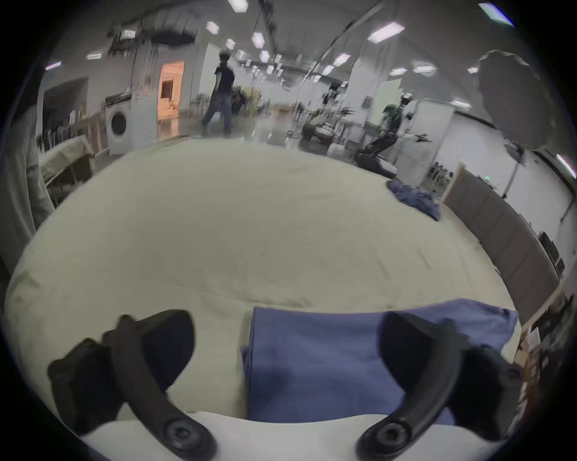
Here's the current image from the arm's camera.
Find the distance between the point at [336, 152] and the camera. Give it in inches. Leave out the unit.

119.8

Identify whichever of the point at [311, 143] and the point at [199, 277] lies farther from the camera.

point at [311, 143]

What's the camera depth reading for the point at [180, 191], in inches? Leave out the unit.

12.6

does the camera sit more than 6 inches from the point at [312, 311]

yep

